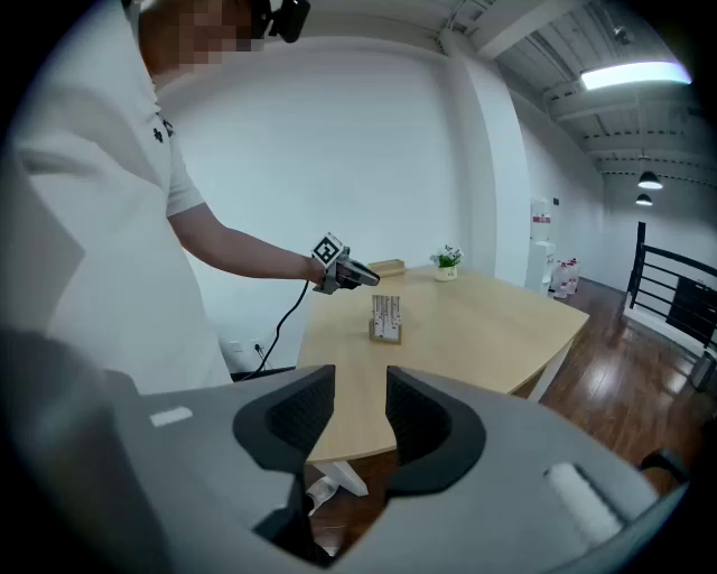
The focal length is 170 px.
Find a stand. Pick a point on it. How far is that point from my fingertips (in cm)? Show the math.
Where the fingertips would meet: pixel (349, 364), depth ≈ 10.7 cm
Stand: pixel (387, 320), depth ≈ 47.9 cm
Forward = object depth - fingertip depth = 47.9 - 10.7 = 37.2 cm
Right of the fingertips ≈ 8.4 cm
Down from the fingertips ≈ 4.9 cm
Straight-line distance = √(forward² + right² + down²) = √(37.2² + 8.4² + 4.9²) = 38.5 cm
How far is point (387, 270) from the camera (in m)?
1.05
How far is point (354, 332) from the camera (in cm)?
54.6
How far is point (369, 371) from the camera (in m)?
0.38
